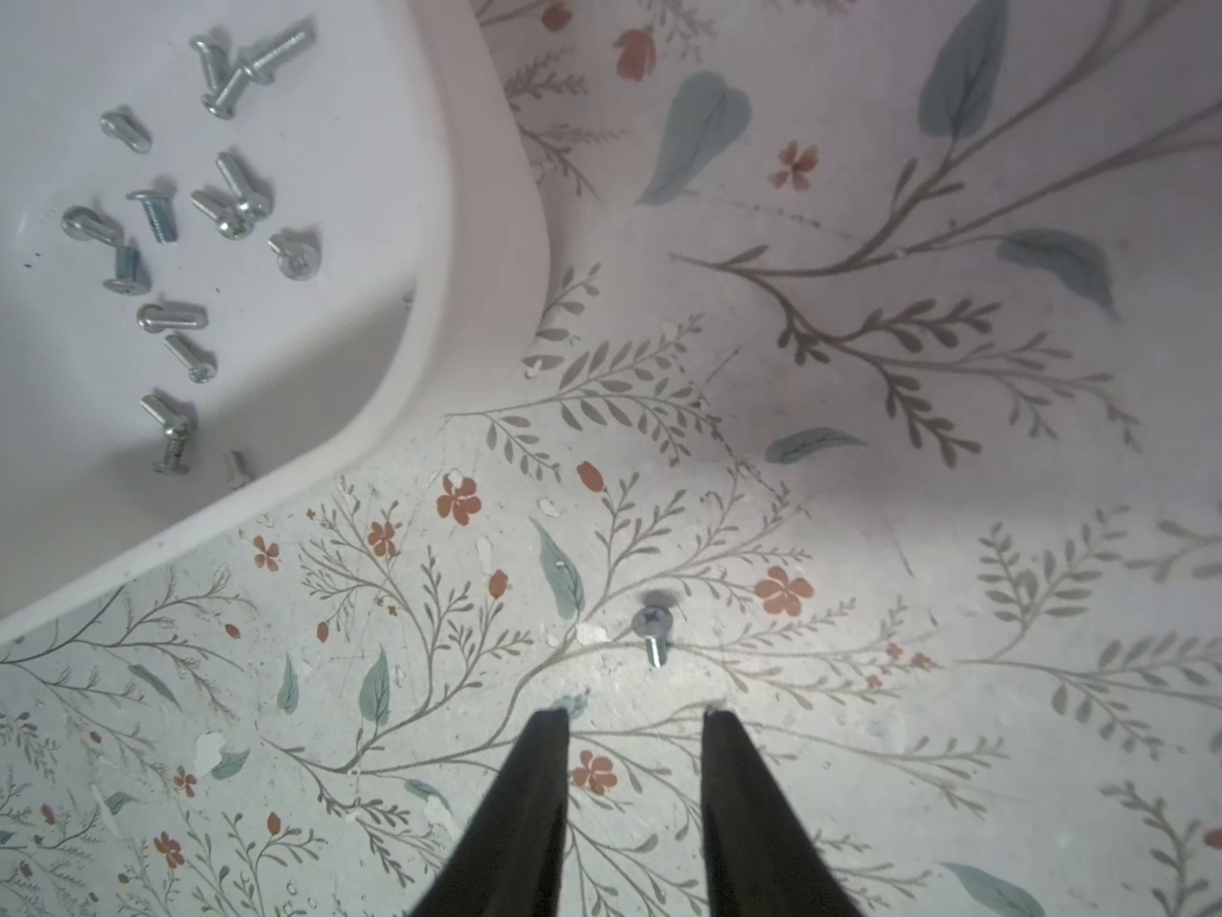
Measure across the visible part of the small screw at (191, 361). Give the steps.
Physical size ≈ 2.4 cm
Opposite edges: (166, 336), (209, 379)
Size in the image = √((209 - 166)² + (379 - 336)²) = 61 px
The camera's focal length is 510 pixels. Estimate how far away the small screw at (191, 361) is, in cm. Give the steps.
Distance = focal length · physical size / size in the image = 510 · 2.4 / 61 = 20.1 cm
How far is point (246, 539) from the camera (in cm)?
20.4
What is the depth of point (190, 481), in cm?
20.7
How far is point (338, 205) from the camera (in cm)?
16.3
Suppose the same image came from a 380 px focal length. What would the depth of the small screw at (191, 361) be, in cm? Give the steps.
Distance = focal length · physical size / size in the image = 380 · 2.4 / 61 = 15.0 cm
